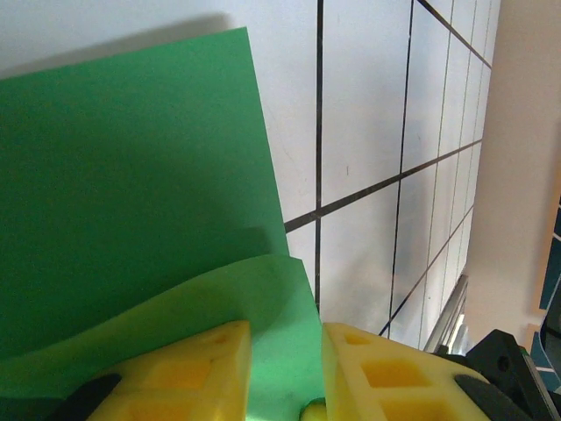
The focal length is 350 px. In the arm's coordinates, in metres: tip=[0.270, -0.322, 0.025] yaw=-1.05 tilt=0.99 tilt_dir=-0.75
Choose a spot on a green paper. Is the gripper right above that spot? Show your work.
Green paper: pixel (131, 175)
Spot straight below the gripper: (268, 333)
Offset right in the picture ≈ -0.032 m
Offset up in the picture ≈ 0.046 m
Picture right, in the arm's axes = (cos(yaw), sin(yaw)) = (cos(-1.05), sin(-1.05)) = (0.498, -0.867)
Picture up, in the arm's axes = (-sin(yaw), cos(yaw)) = (0.867, 0.498)
Move = offset right × picture right + offset up × picture up = -0.032 × (0.498, -0.867) + 0.046 × (0.867, 0.498) = (0.024, 0.051) m
Goal = tip + move = (0.270, -0.322) + (0.024, 0.051) = (0.294, -0.271) m
Length of the move = √(0.024² + 0.051²) = 0.056 m
Lined up (within 0.02 m)? 0.056 ≥ 0.02, so no
